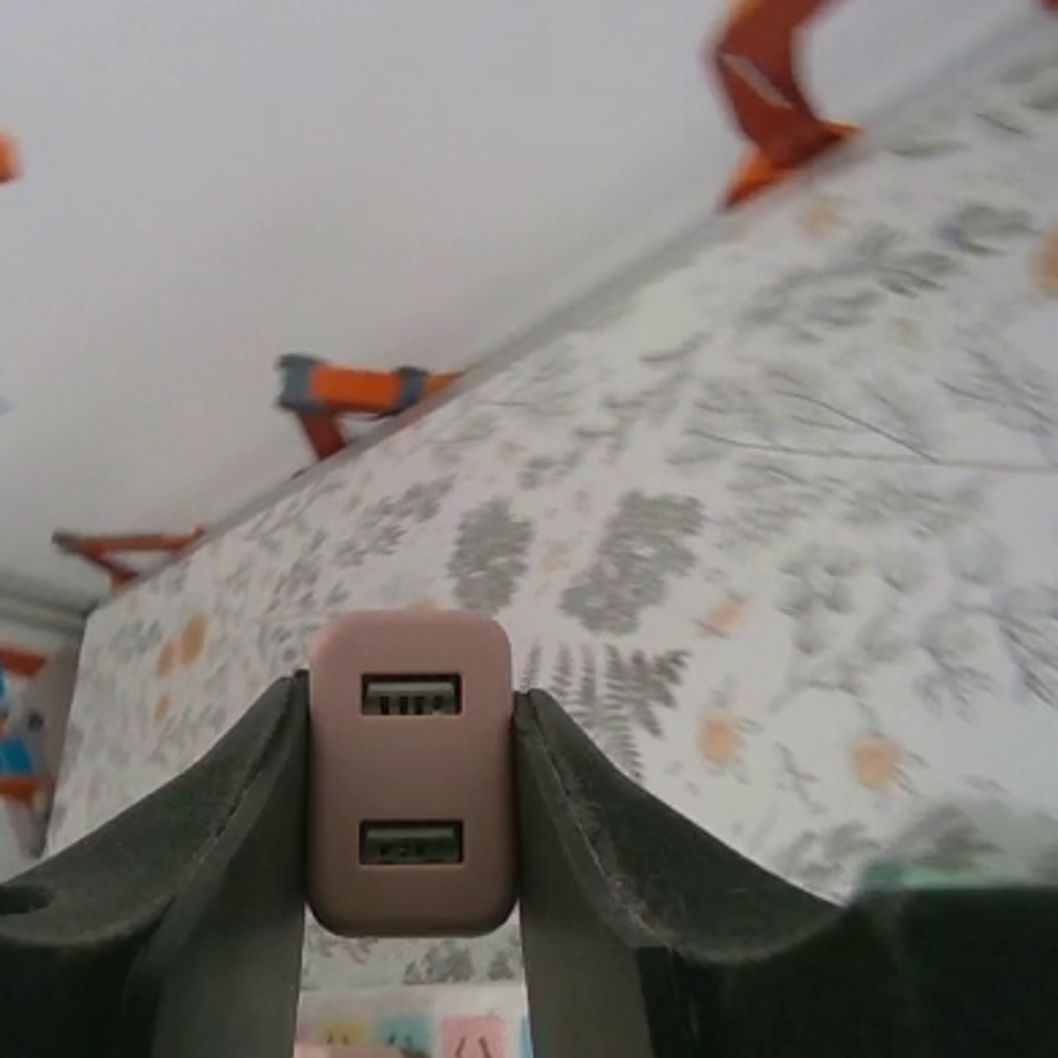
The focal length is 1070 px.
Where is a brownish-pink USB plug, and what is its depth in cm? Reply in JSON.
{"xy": [412, 820], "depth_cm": 12.7}
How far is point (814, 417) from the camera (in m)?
0.37
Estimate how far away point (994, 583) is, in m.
0.30
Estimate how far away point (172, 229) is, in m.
0.51
